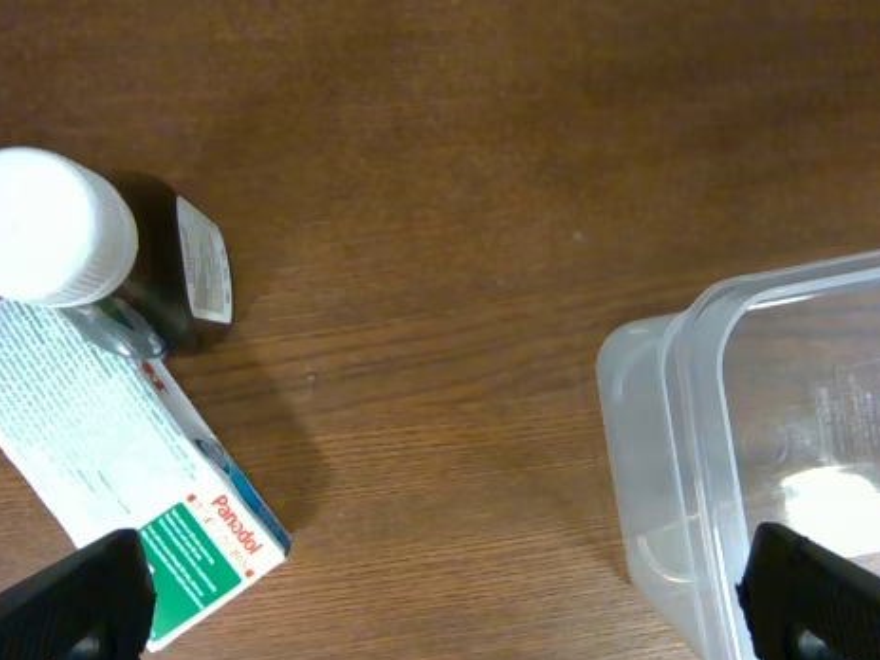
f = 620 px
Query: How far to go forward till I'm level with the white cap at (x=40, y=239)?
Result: 1.7 in.
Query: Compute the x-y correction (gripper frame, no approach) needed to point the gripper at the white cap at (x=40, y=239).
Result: Left by 3.1 in and up by 1.5 in.
